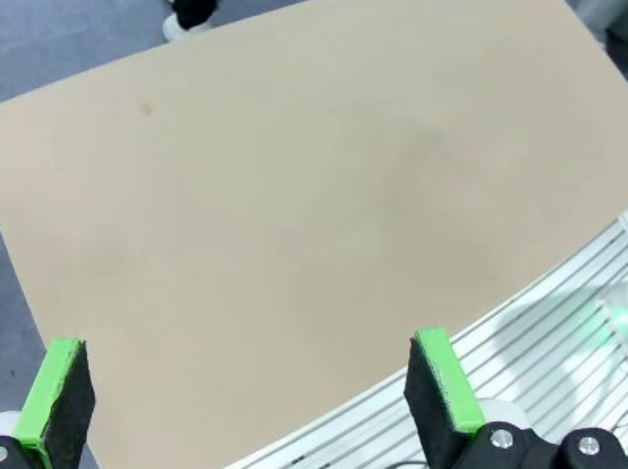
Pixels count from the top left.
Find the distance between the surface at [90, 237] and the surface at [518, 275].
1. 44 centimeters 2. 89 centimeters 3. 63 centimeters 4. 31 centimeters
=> 3.
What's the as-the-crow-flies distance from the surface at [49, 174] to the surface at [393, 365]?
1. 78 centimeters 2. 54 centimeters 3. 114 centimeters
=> 2.
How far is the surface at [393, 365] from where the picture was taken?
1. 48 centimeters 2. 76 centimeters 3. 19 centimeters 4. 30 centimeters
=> 2.
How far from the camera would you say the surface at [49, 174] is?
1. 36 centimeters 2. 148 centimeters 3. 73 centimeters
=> 3.
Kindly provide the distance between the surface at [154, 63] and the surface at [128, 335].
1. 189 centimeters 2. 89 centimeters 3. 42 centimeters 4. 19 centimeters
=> 3.
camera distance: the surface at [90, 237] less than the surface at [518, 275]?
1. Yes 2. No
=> 1.
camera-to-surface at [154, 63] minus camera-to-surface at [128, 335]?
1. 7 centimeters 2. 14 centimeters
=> 2.
